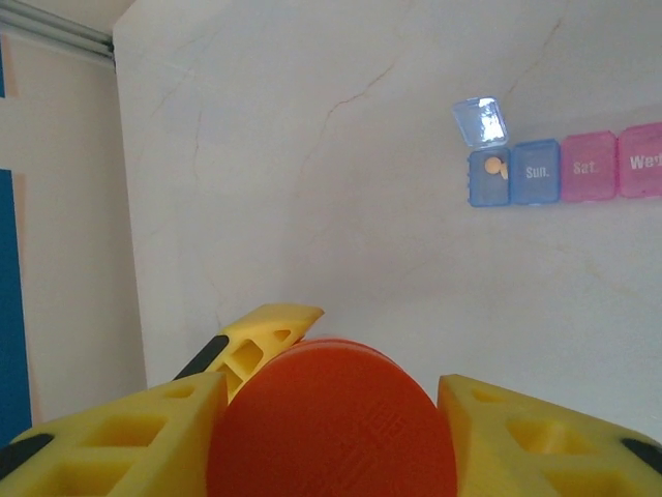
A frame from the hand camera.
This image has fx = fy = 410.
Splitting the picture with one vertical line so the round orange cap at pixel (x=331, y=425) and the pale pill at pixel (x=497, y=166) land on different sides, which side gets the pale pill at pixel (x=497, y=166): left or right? right
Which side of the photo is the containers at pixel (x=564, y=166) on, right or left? right
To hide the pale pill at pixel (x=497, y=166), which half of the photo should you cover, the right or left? right
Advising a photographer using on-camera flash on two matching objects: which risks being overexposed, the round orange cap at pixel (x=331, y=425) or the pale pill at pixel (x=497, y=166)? the round orange cap
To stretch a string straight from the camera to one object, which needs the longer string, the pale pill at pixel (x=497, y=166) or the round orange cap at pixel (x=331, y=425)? the pale pill
